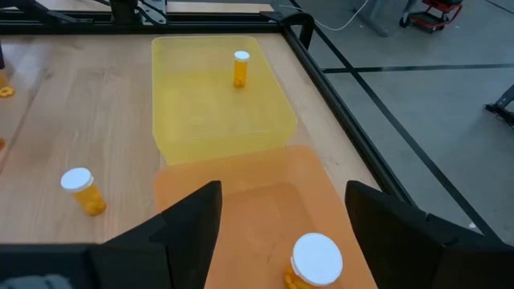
fingertip-to-white cap at pixel x=77, y=179 lateral offset: Left by 192 mm.
the white cap at pixel x=77, y=179 offset from the jaw tips along pointing direction: 135 mm.
